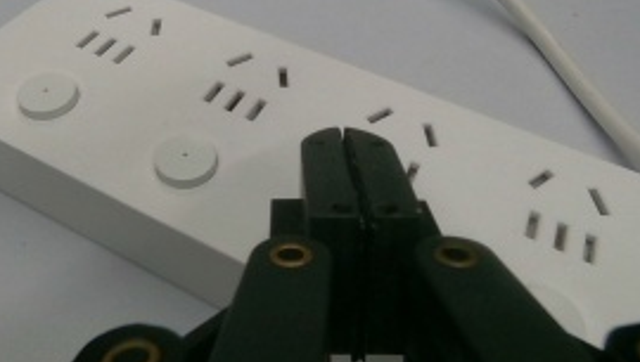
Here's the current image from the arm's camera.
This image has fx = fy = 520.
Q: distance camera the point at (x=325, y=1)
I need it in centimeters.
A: 21.0 centimetres.
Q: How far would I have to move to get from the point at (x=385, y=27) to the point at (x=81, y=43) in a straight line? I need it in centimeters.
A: 11.6 centimetres.
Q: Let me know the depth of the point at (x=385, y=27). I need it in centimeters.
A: 20.4 centimetres.
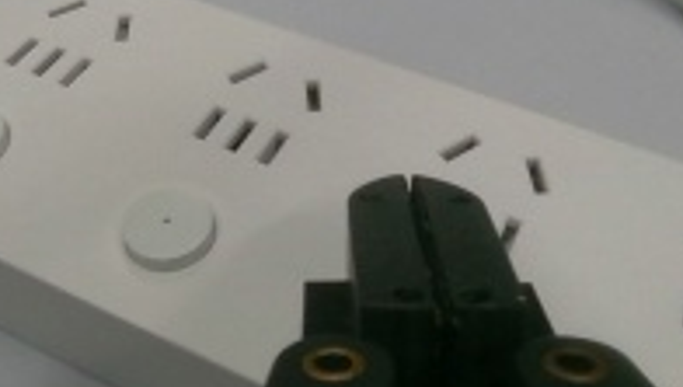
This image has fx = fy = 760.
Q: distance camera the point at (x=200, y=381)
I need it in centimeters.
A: 11.4 centimetres.
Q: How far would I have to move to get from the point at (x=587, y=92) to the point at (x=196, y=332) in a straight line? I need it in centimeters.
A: 11.8 centimetres.
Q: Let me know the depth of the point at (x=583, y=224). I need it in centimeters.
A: 12.1 centimetres.
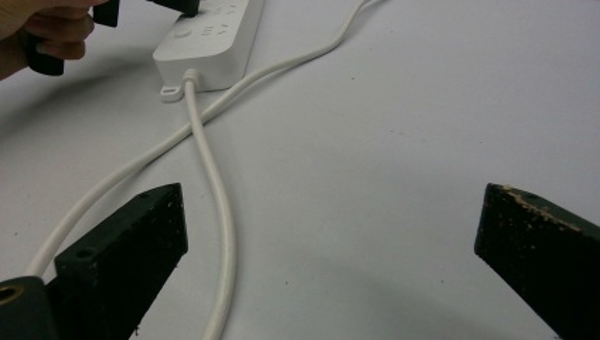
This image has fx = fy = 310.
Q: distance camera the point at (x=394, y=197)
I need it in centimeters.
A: 16.4 centimetres.
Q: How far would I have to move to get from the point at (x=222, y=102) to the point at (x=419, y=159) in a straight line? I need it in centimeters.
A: 14.5 centimetres.
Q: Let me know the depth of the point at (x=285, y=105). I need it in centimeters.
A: 23.0 centimetres.
